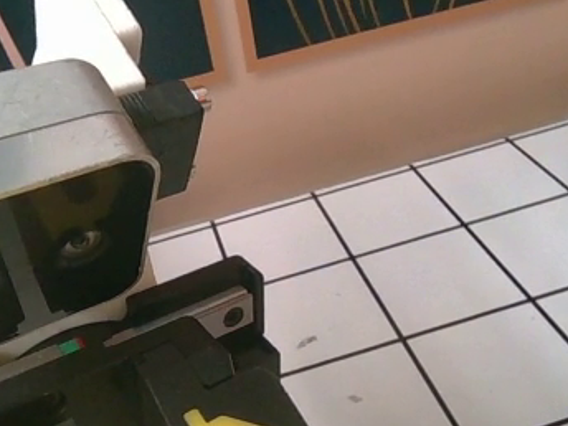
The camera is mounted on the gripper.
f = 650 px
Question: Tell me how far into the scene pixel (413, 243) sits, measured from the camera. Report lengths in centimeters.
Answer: 55.6 cm.

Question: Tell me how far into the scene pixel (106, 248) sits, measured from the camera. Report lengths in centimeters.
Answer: 10.6 cm.

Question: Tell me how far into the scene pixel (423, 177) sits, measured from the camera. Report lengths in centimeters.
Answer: 63.2 cm.

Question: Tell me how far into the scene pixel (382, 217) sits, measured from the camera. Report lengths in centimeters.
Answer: 59.1 cm.

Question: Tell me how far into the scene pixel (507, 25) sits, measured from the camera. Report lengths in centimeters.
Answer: 69.4 cm.

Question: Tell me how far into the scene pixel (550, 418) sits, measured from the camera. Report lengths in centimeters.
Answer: 40.4 cm.

